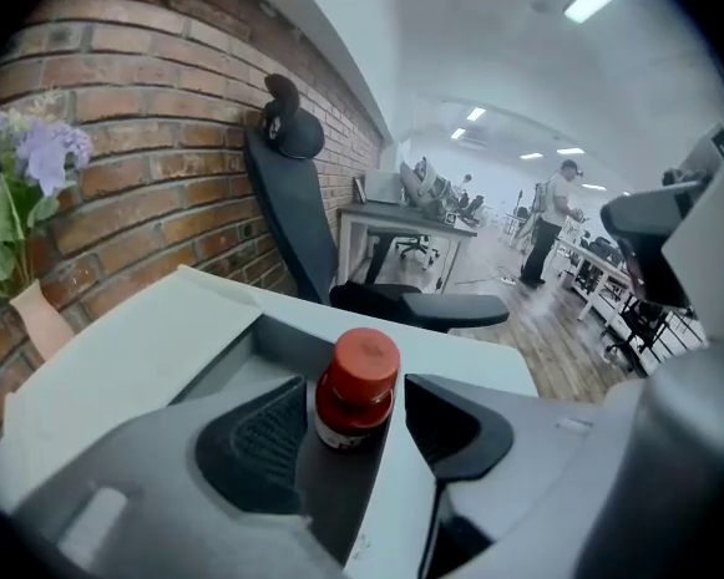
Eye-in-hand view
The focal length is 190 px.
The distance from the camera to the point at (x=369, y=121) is 1.243m.
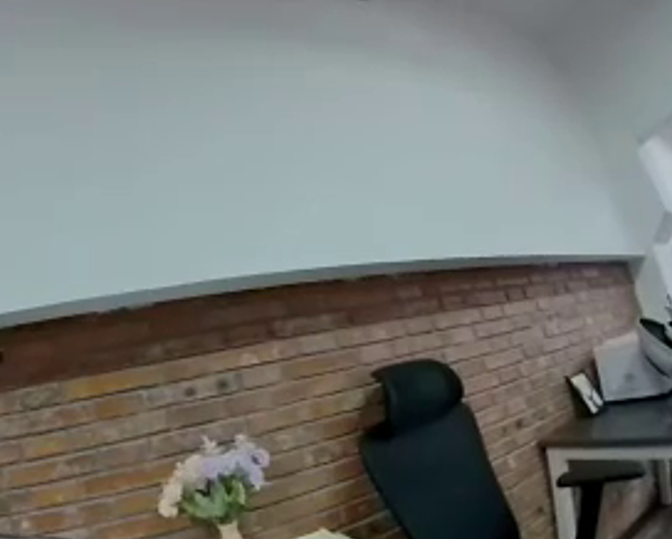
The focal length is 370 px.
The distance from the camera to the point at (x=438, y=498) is 0.807m.
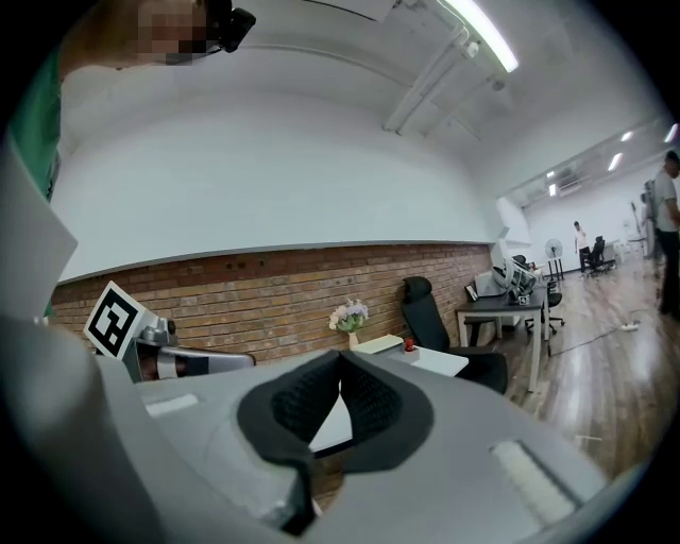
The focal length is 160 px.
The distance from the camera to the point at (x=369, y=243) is 1.072m.
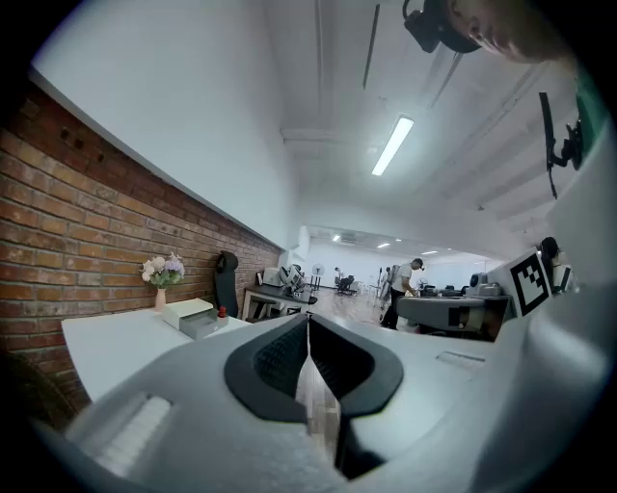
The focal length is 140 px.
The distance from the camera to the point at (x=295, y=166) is 2.675m.
